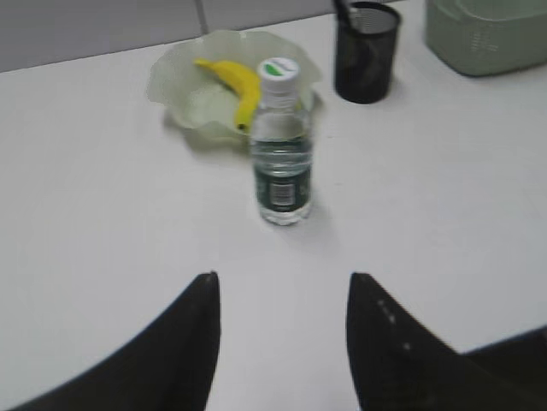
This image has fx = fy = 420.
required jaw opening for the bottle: 5 cm
